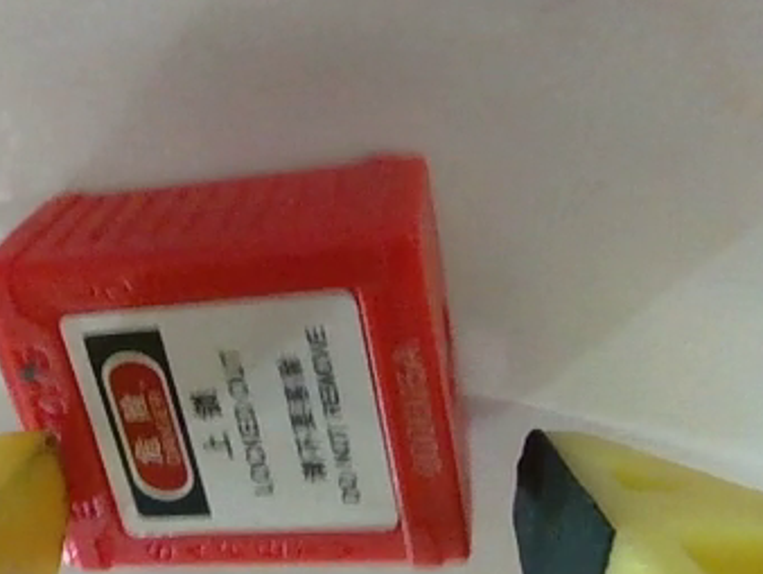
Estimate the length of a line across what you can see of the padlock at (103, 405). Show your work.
True size ≈ 4.1 cm
Edge pixels: (79, 194), (122, 562)
Size in the image = √((122 − 79)² + (562 − 194)²) = 371 px
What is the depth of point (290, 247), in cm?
8.0
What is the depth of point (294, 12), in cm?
9.2
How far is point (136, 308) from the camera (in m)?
0.08
